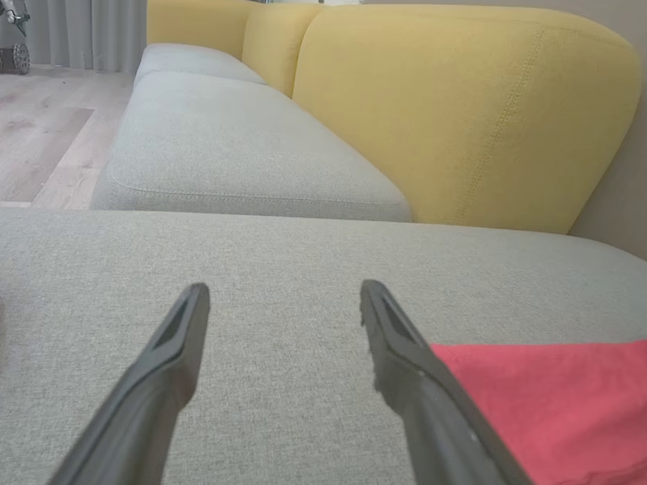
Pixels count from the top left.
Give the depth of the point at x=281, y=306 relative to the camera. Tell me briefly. Relative to the camera, the point at x=281, y=306 sits at a depth of 299 millimetres.
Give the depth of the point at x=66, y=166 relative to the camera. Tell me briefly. Relative to the camera, the point at x=66, y=166 sits at a depth of 1319 millimetres.
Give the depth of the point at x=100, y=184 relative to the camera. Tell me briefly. Relative to the camera, the point at x=100, y=184 sits at a depth of 574 millimetres.
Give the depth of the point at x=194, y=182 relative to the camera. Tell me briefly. Relative to the camera, the point at x=194, y=182 sits at a depth of 586 millimetres.
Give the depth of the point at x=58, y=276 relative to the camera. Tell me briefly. Relative to the camera, the point at x=58, y=276 sits at a depth of 275 millimetres.
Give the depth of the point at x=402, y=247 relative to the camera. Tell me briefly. Relative to the camera, the point at x=402, y=247 sits at a depth of 442 millimetres.
